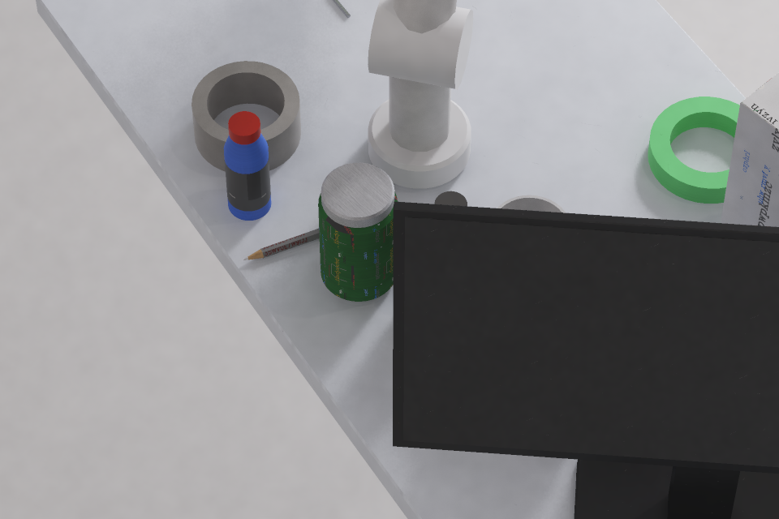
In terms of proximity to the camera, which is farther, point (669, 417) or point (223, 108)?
point (223, 108)

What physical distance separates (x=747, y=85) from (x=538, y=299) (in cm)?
187.3

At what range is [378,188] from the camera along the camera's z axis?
2.448m

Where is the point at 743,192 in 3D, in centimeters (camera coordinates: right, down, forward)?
(33.0, -6.2, 249.7)

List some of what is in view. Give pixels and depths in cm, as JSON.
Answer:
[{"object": "jar", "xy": [357, 231], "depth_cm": 244.1}]

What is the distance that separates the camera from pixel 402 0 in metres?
2.465

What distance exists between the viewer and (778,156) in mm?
2419

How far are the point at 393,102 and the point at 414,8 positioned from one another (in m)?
0.128

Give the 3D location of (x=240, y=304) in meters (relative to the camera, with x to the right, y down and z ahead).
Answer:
(-0.205, 0.062, 3.684)

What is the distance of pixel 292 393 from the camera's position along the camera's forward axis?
3.597 m

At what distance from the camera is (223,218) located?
102.02 inches

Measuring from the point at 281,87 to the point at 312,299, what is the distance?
0.752 feet

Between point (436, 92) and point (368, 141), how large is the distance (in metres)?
0.115

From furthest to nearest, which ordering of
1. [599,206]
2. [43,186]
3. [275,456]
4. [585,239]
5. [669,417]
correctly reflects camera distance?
[43,186], [275,456], [599,206], [669,417], [585,239]

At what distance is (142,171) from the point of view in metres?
3.821

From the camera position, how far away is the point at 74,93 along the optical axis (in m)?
3.907

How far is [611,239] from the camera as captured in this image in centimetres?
204.0

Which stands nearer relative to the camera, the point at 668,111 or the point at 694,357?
the point at 694,357
